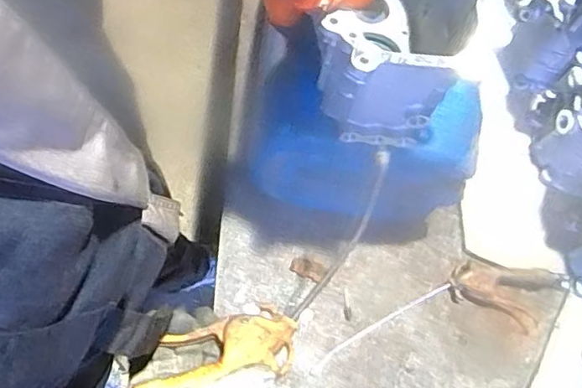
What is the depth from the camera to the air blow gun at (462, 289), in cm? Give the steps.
Opposite edges: (318, 367), (569, 281)
True span across the view ≈ 37.9 cm
Apparent span = √((569 − 318)² + (367 − 281)²) = 265 px
Focal length ≈ 570 px
Depth = focal length × true span ÷ apparent span = 570 × 37.9 ÷ 265 = 81.5 cm
